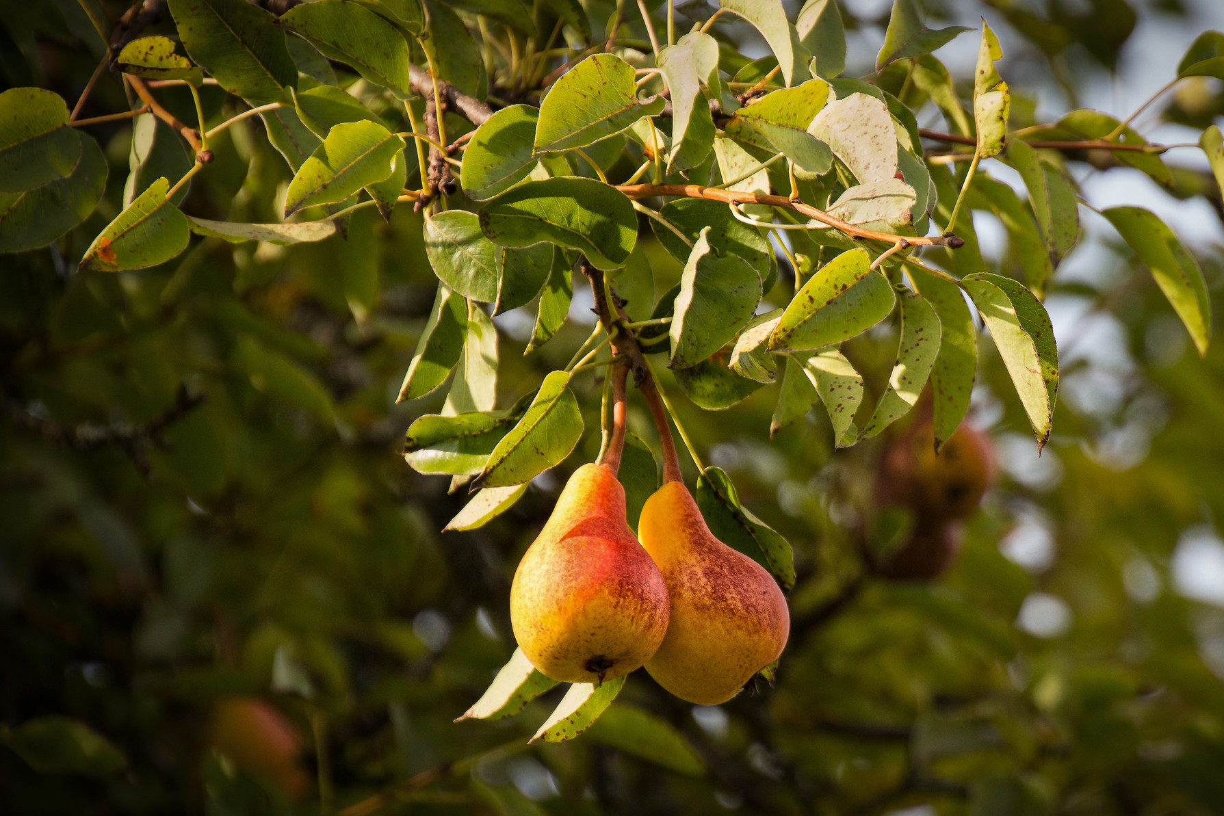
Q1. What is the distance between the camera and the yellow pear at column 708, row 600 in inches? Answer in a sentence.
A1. The camera sees the yellow pear at column 708, row 600 at a depth of 19.5 in.

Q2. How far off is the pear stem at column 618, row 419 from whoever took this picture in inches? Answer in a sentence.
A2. The pear stem at column 618, row 419 sits 21.3 in from the camera.

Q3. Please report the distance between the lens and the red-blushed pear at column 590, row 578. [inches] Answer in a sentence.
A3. From the viewpoint of this photo, the red-blushed pear at column 590, row 578 is 18.4 in away.

